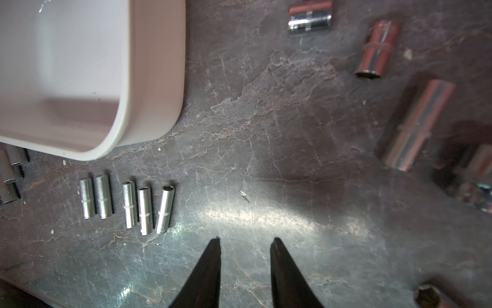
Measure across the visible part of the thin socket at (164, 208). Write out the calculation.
True size ≈ 4.7 cm
Edge pixels: (160, 233), (169, 186)
Size in pixels = √((169 − 160)² + (233 − 186)²) = 48 px
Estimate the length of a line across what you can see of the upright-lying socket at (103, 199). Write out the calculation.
True size ≈ 4.8 cm
Edge pixels: (100, 175), (106, 218)
Size in pixels = √((106 − 100)² + (218 − 175)²) = 43 px
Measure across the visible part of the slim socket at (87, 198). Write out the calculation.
True size ≈ 4.7 cm
Edge pixels: (85, 178), (89, 217)
Size in pixels = √((89 − 85)² + (217 − 178)²) = 39 px
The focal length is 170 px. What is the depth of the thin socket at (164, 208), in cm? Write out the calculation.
Depth = focal length × true size / size in pixels = 170 × 4.7 / 48 = 16.6 cm
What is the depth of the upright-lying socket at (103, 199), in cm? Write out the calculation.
Depth = focal length × true size / size in pixels = 170 × 4.8 / 43 = 19.0 cm
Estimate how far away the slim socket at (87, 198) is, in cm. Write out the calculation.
Depth = focal length × true size / size in pixels = 170 × 4.7 / 39 = 20.5 cm
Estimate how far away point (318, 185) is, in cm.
12.8
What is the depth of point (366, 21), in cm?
10.8
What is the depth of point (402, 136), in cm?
9.9
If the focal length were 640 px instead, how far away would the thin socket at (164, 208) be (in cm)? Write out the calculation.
Depth = focal length × true size / size in pixels = 640 × 4.7 / 48 = 62.7 cm
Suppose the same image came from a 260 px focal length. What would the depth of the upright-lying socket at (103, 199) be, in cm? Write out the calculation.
Depth = focal length × true size / size in pixels = 260 × 4.8 / 43 = 29.0 cm
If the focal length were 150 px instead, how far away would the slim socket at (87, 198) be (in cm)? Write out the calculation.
Depth = focal length × true size / size in pixels = 150 × 4.7 / 39 = 18.1 cm
